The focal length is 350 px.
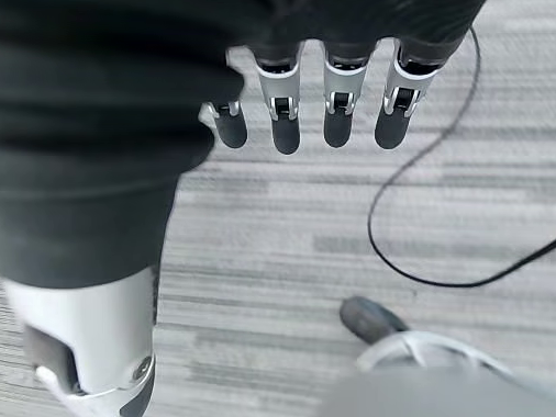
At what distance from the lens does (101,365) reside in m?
0.099

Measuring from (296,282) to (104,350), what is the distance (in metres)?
0.549

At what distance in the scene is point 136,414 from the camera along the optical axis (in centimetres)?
13.8

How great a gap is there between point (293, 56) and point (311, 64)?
0.608 m

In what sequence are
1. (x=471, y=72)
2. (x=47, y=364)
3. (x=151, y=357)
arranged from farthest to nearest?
(x=471, y=72) → (x=151, y=357) → (x=47, y=364)

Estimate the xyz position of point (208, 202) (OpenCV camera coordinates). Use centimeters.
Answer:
(-13.8, -1.2, 68.4)

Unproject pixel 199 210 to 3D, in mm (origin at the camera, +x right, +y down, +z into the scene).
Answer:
(-156, 4, 684)

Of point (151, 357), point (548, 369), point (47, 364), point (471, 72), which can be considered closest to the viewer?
point (47, 364)

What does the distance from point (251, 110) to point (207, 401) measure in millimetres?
561

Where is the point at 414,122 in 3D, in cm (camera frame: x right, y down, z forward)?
(24.9, -15.6, 64.8)

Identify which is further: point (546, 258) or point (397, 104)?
point (546, 258)

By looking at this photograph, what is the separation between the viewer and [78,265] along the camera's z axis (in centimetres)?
7.3

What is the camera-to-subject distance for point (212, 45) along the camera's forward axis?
0.220 feet

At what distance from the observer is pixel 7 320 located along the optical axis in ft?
2.333

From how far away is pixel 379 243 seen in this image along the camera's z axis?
2.037 feet

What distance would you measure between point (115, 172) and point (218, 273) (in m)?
0.613

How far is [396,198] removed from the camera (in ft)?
2.068

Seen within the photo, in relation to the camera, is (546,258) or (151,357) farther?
(546,258)

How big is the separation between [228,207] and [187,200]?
0.087 metres

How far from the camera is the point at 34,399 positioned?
26.39 inches

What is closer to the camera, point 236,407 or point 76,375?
point 76,375

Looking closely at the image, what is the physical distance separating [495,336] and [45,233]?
0.672 metres

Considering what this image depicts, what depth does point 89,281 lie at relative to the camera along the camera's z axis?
0.078 m
